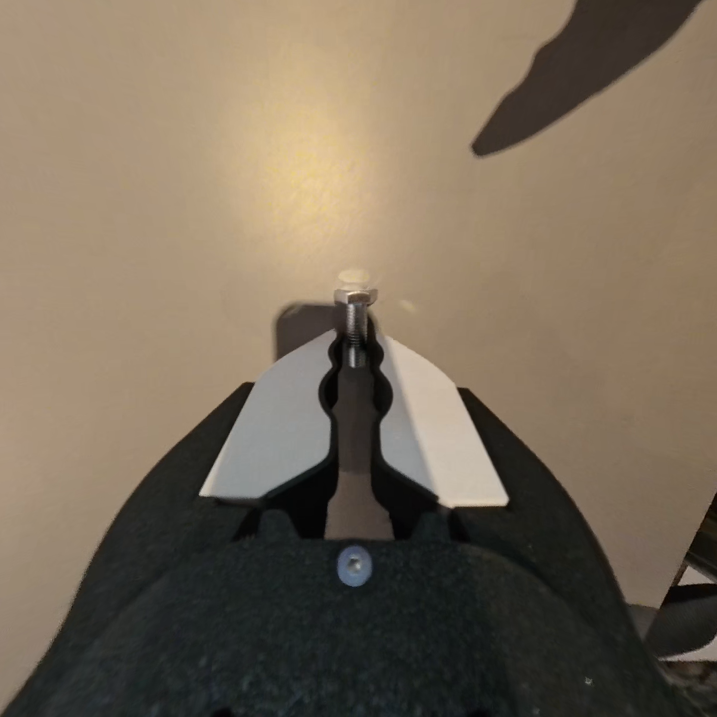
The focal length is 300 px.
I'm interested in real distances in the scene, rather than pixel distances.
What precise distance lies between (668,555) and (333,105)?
1.187 ft

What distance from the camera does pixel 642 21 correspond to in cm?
12.4

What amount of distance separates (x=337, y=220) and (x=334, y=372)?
2.85 inches

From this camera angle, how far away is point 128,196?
12.0 centimetres

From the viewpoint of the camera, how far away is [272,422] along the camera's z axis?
0.080 metres

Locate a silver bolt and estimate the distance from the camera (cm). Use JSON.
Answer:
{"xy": [353, 326], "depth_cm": 13.1}

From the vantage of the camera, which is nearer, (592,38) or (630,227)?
(592,38)

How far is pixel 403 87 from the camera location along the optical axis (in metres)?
0.121

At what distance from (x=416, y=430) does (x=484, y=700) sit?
0.048m

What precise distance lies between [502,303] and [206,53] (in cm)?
15.9

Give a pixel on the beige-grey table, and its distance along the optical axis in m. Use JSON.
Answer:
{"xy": [194, 194], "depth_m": 0.122}

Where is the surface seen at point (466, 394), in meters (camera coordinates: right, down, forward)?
(0.033, 0.011, 0.093)

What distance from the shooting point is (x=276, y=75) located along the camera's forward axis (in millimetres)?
115

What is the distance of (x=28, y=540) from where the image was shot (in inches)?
6.17

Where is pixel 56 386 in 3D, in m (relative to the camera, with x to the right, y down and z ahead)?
(-0.138, 0.013, 0.137)

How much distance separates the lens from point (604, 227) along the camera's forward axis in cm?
14.7

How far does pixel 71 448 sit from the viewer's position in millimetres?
146

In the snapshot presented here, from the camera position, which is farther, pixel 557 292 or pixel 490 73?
pixel 557 292

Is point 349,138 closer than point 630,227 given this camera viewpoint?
Yes
